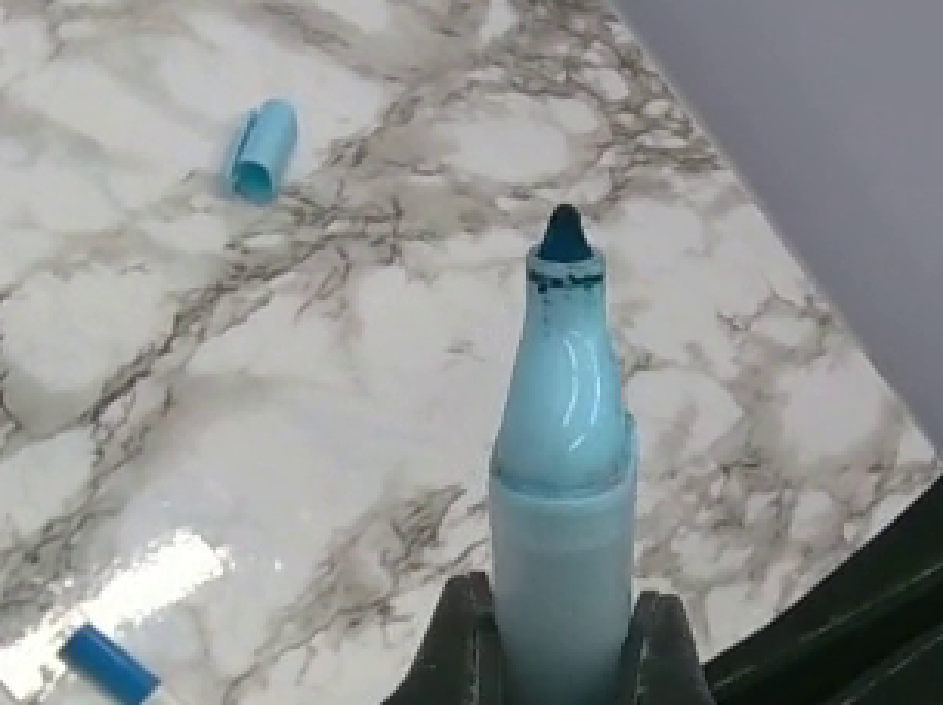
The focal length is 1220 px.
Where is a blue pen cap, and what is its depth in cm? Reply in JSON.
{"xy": [88, 650], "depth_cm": 37.9}
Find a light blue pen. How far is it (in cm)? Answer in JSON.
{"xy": [564, 459], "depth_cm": 11.2}
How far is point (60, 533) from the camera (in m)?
0.39
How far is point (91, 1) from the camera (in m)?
0.48
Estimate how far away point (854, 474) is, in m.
0.66
